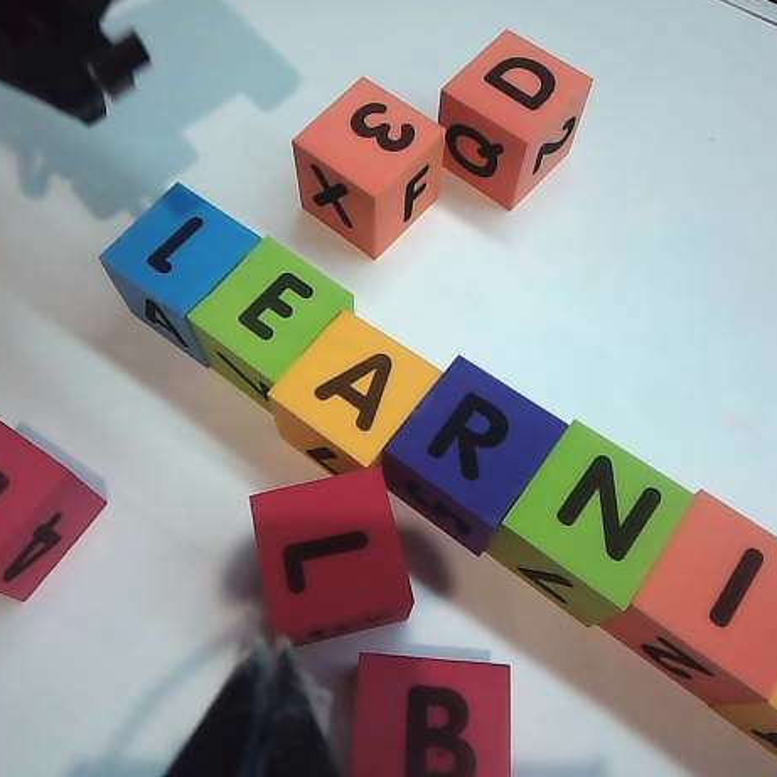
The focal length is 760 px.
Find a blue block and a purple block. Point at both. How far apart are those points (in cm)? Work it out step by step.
Blue block: at (182, 246), depth: about 33.0 cm
Purple block: at (467, 452), depth: about 28.5 cm
Difference in the image plane: about 14.2 cm
Depth difference = 33.0 - 28.5 = 4.5 cm
Distance = sqrt(difference in the image plane^2 + depth difference^2) = sqrt(14.2^2 + 4.5^2) = 14.9 cm
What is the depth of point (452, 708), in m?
0.251
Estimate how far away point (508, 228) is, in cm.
38.7
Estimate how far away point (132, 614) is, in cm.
31.6
